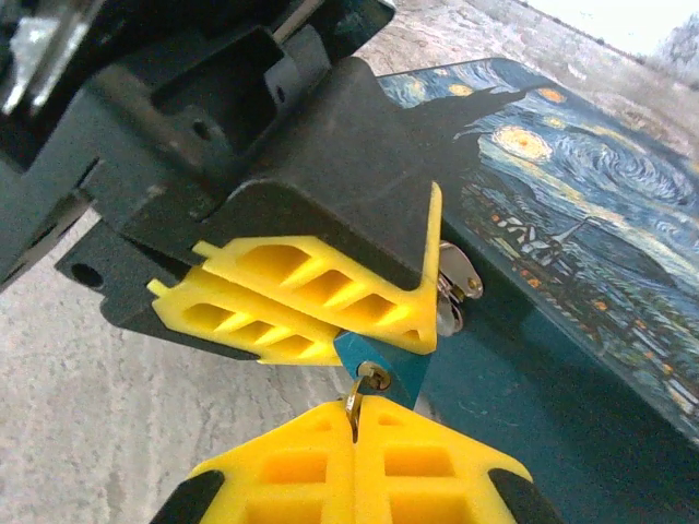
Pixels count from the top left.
- Need the farther of the key at (355, 406) and the painted box at (590, 207) from the camera.
- It would be the painted box.
- How far is it from the padlock at (382, 366) over to the painted box at (590, 207)?
- It's about 94 mm.
- what's the gap in depth from the padlock at (382, 366) to the spot at pixel (523, 360)
- 23 mm behind.
- Need to know if the spot at pixel (407, 75) is further from the camera than the metal hasp at (457, 286).
- yep
- Could you estimate how far the spot at pixel (427, 116) is from the camera?
- 166 mm from the camera.
- If you measured from the camera, would the spot at pixel (418, 40) or the spot at pixel (604, 507) be closer?
- I'd say the spot at pixel (604, 507).
- At what distance from the camera does the spot at pixel (260, 379) appear?
- Estimated at 165 mm.
- Can you tell if the spot at pixel (91, 302) is more than 73 mm away from the camera?
- yep
